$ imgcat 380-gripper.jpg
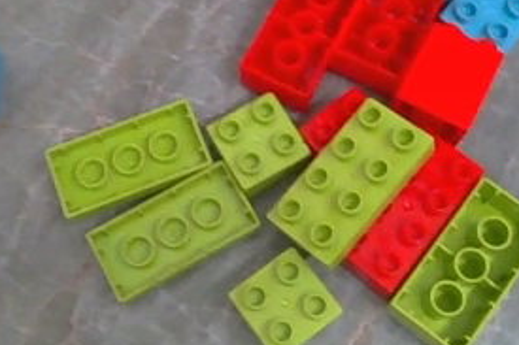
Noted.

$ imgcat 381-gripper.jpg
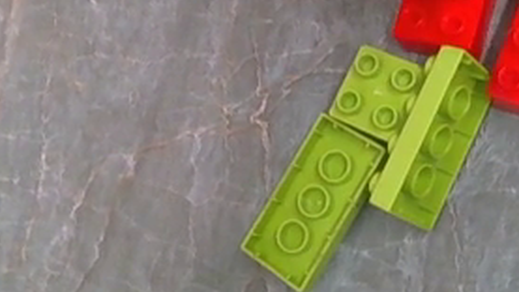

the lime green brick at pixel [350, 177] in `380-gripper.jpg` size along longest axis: 64 mm
